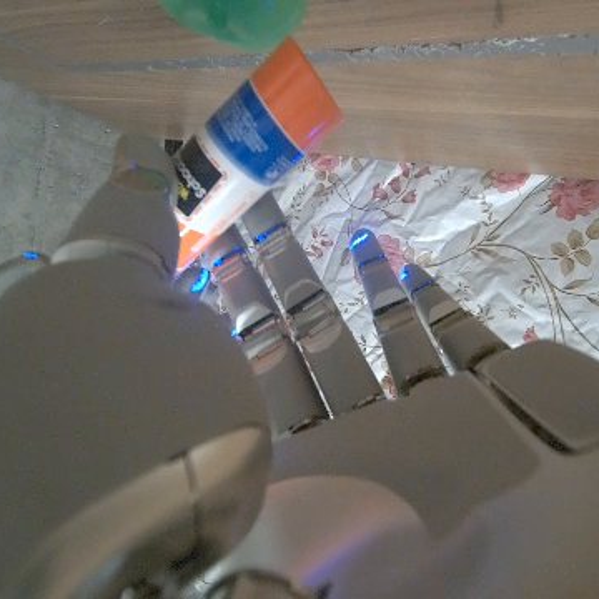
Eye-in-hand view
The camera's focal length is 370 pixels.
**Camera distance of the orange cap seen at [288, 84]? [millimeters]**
Roughly 105 millimeters

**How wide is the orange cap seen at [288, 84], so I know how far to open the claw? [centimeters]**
Roughly 1.6 centimeters

